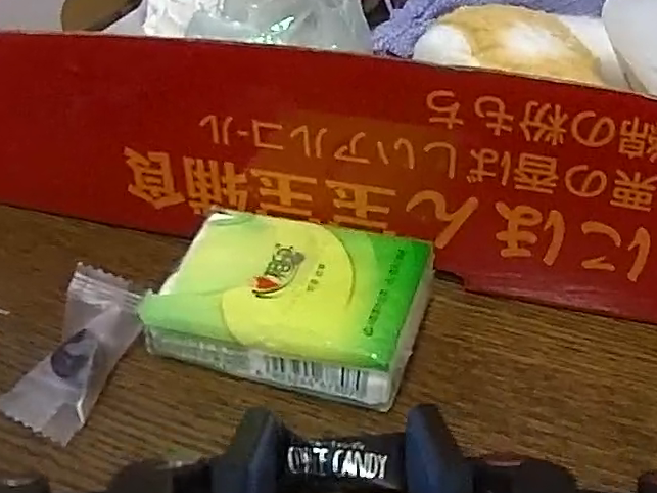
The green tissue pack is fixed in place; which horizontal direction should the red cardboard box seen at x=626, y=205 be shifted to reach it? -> left
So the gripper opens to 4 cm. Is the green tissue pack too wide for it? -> yes
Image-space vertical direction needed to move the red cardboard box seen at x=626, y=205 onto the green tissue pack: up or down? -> down
